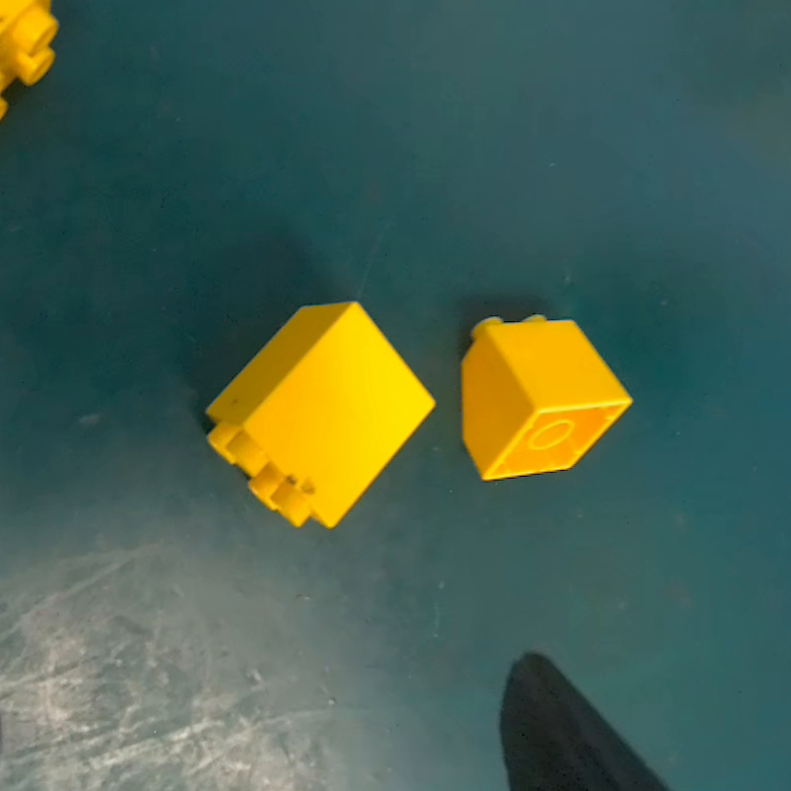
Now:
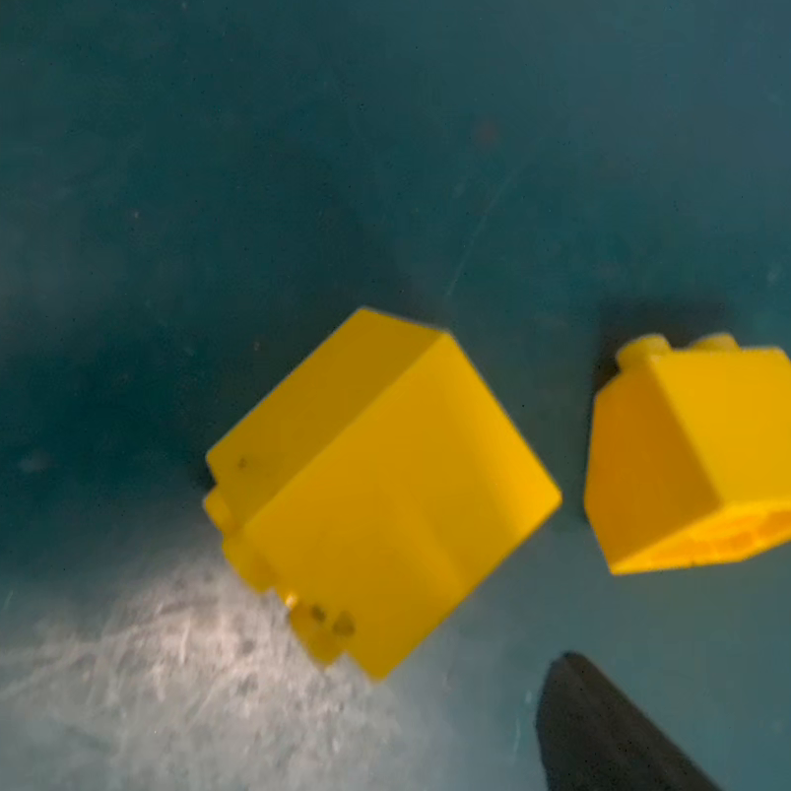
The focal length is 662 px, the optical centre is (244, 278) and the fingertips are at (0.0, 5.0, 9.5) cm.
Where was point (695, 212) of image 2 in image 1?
[512, 237]
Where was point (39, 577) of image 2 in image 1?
[96, 502]
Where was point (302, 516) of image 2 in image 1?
[278, 415]
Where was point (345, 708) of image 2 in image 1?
[310, 598]
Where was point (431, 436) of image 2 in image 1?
[350, 367]
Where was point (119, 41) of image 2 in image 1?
[139, 142]
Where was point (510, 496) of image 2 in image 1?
[404, 402]
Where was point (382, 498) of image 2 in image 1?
[324, 409]
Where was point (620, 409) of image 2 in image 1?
[474, 365]
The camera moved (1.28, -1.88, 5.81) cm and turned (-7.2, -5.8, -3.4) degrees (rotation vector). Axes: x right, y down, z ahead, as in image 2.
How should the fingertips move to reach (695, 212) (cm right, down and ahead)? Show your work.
Match in image 1: (512, 237)
Lens distortion: small
Without the rotation = (512, 237) rotated by (7.2, 5.8, 3.4) degrees = (603, 167)
Disparity in x = 603 − 695 = -92 px
Pixels from centre = 603 − 244 = 359 px
Depth = (focal length × move right − pixels from centre × move ahead) ÷ disparity = (662 × 1.28 − 359 × 5.81) ÷ (-92) = (847.36 − 2085.79) ÷ (-92) = -1238.43 ÷ (-92) = 13.5 cm
Right of the camera = (x − centre x) × depth ÷ focal length = (695 − 244) × 13.5 ÷ 662 = 9.2 cm
Down from the camera = (y − centre y) × depth ÷ focal length = (212 − 278) × 13.5 ÷ 662 = -1.3 cm
From the fingertips = (right, down, depth) − fingertips = (9.2, -1.3, 13.5) − (0.0, 5.0, 9.5) = (9.2, -6.3, 4.0) cm
Between the fingers? no
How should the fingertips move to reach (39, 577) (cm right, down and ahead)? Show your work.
Match in image 1: (96, 502)
Lens distortion: small
Without the rotation = (96, 502) rotated by (7.2, 5.8, 3.4) degrees = (159, 403)
Disparity in y = 403 − 577 = -174 px
Pixels from centre = 403 − 278 = 125 px
Depth = (focal length × move down − pixels from centre × move ahead) ÷ disparity = (662 × (-1.88) − 125 × 5.81) ÷ (-174) = (-1244.56 − 726.25) ÷ (-174) = -1970.81 ÷ (-174) = 11.3 cm
Right of the camera ≈ -3.5 cm
Down from the camera ≈ 4.8 cm
From the fingertips = (right, down, depth) − fingertips = (-3.5, 4.8, 11.3) − (0.0, 5.0, 9.5) = (-3.5, -0.2, 1.8) cm
Between the fingers? no
